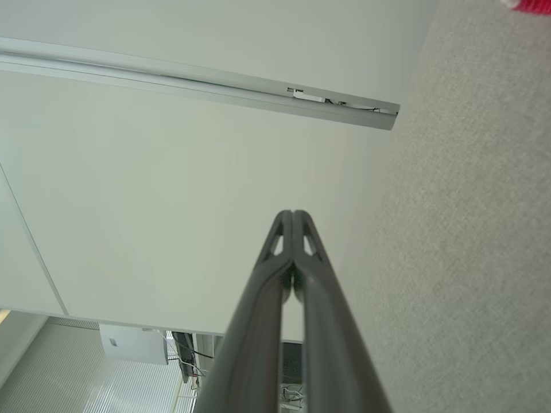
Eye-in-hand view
The distance from the camera to pixel x=185, y=133 is 70.6 cm.
Pixel x=346, y=177 appears at a camera distance of 73.2 cm.
Measured from the camera, the farther of pixel x=171, y=164 and pixel x=401, y=291 is pixel x=171, y=164.
